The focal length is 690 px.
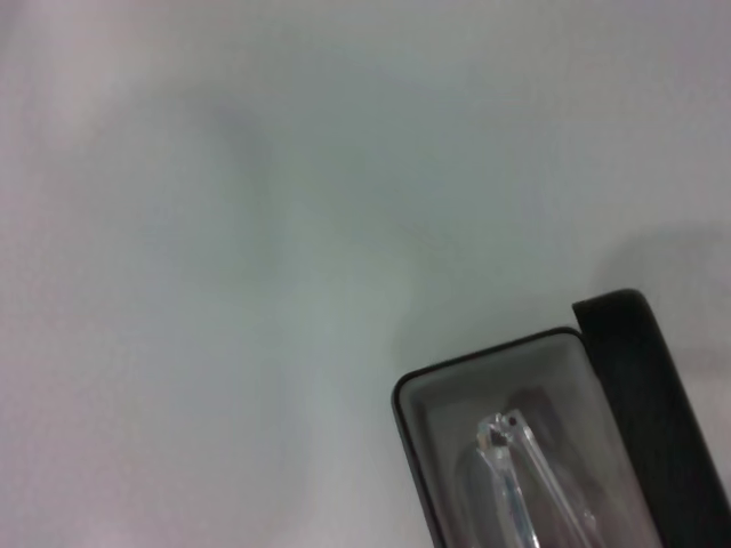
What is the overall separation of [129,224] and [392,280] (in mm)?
103

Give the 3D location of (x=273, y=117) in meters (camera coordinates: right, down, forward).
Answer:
(-0.038, -0.061, 0.266)

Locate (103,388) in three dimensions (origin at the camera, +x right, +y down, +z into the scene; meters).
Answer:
(-0.098, 0.041, 0.253)

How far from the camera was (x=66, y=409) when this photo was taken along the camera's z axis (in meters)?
0.253

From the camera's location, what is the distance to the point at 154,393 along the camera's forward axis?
251mm

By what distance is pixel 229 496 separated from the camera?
242 millimetres

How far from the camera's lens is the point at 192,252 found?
26.0 cm

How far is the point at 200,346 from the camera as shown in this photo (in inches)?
9.96

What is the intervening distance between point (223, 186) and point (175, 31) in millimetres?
68

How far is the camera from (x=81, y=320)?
0.258m

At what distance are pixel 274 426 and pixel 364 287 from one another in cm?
5.9

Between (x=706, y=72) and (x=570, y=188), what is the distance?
0.067 meters

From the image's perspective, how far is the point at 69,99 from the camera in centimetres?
27.6

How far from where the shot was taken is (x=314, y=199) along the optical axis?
0.847 feet
